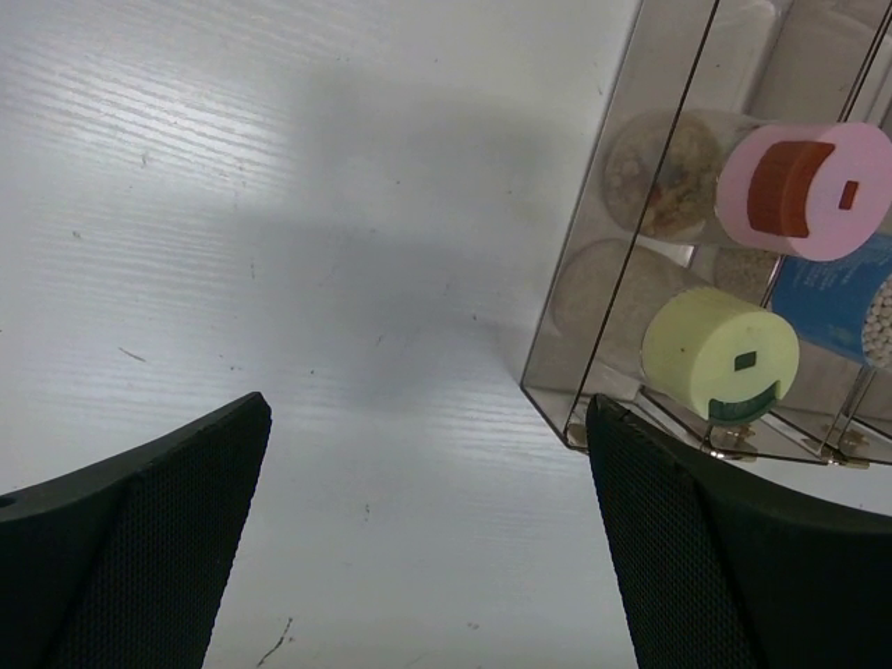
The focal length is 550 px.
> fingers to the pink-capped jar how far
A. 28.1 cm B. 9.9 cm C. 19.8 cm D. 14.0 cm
D.
